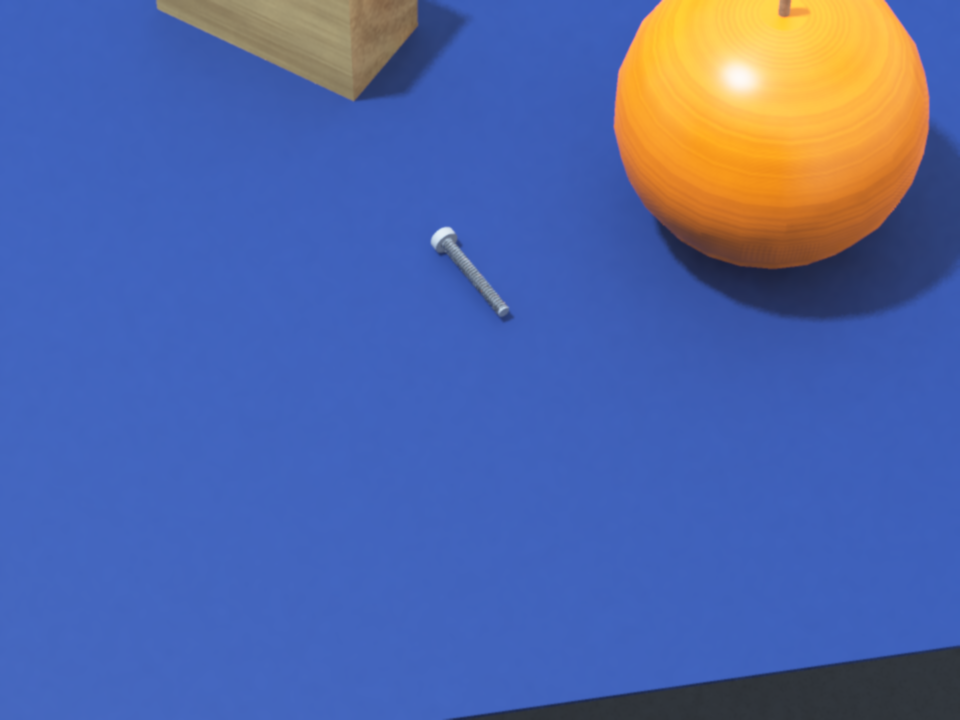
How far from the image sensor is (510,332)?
0.620m

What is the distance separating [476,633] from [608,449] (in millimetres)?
53

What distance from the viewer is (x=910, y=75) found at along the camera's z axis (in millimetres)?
597

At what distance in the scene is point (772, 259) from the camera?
606 mm

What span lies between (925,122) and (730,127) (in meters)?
0.048

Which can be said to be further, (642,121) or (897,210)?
(897,210)

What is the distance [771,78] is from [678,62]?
21mm

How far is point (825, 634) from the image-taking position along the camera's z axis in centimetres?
57.5

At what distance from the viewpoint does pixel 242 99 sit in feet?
2.163

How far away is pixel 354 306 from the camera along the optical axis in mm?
624

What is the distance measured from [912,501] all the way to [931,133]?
102mm

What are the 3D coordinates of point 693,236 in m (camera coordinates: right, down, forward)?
(0.046, -0.026, 0.607)

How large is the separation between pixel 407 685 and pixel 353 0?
160 millimetres

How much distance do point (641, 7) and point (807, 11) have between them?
0.091m

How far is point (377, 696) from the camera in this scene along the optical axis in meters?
0.566

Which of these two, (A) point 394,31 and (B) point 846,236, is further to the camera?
(A) point 394,31

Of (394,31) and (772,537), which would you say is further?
(394,31)

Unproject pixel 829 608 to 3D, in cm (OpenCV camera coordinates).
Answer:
(7.1, 5.1, 57.9)

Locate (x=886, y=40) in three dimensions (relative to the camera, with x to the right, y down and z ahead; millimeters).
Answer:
(85, -67, 595)

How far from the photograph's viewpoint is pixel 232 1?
657mm

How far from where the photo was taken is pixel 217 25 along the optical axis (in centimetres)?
66.7
